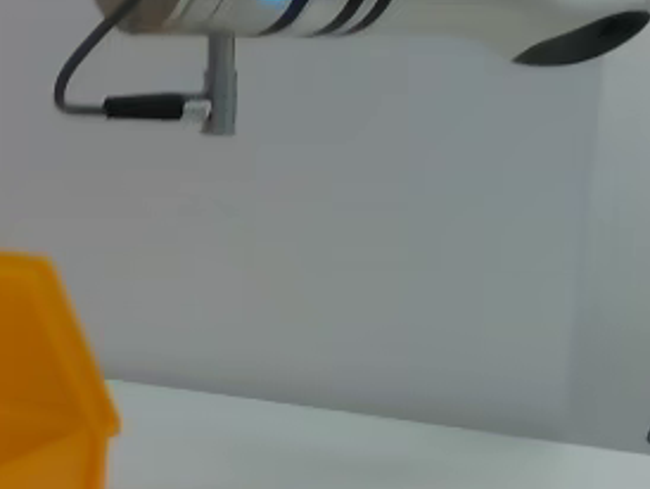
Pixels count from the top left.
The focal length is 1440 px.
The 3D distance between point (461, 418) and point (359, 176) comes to 15cm.
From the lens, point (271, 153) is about 85cm away.
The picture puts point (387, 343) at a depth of 86cm.
